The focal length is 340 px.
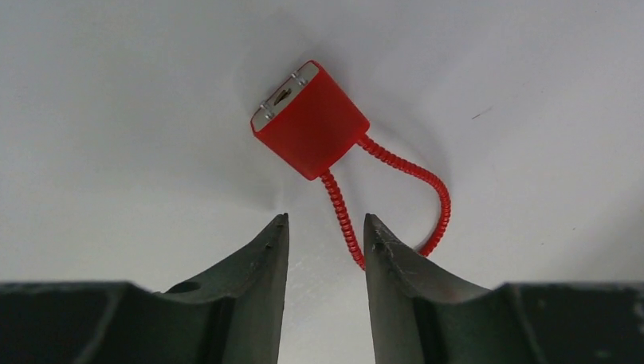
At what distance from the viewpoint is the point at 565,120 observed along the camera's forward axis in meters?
0.198

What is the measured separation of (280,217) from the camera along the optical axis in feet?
0.452

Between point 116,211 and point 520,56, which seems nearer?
point 116,211

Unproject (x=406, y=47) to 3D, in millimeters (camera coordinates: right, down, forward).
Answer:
(34, -55, 137)

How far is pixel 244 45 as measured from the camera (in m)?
0.115

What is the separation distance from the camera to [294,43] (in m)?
0.121

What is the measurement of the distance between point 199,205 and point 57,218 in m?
0.047

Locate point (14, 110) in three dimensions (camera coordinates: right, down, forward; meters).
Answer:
(-0.090, -0.021, 0.102)

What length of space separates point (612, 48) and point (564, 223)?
0.437 ft

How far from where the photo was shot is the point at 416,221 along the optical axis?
0.629 ft

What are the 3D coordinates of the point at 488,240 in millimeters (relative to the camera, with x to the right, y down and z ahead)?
(113, 40, 230)

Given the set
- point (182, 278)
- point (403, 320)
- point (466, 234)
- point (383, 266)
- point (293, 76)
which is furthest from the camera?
point (466, 234)

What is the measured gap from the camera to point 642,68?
20.1cm

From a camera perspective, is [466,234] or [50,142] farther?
[466,234]

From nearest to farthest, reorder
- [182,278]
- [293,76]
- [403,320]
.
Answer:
[403,320], [293,76], [182,278]

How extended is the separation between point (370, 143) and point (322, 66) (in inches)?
1.52

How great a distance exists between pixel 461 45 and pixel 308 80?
0.251 feet

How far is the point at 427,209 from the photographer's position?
0.625 feet

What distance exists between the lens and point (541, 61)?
0.168m

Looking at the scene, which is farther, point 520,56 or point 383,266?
point 520,56

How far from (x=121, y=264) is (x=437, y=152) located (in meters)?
0.151

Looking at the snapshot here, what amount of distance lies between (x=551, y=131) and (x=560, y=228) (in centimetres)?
10.4

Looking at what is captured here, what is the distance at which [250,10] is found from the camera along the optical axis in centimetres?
11.1
